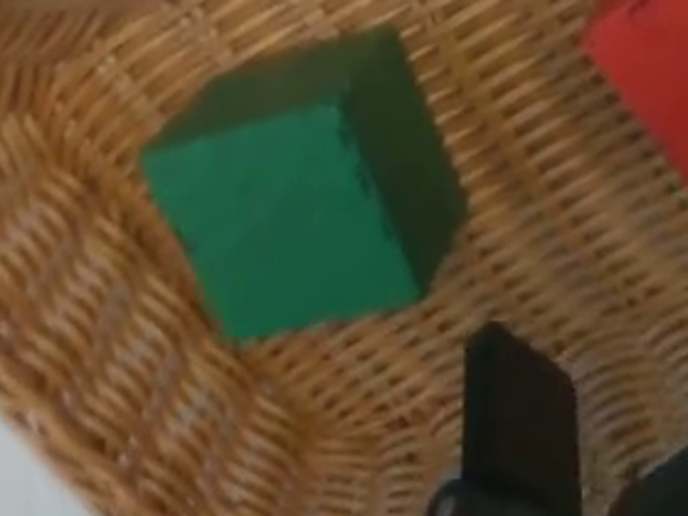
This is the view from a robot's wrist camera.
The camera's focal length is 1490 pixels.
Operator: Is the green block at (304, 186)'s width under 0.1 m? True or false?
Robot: true
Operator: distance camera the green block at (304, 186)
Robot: Maybe 32 cm.
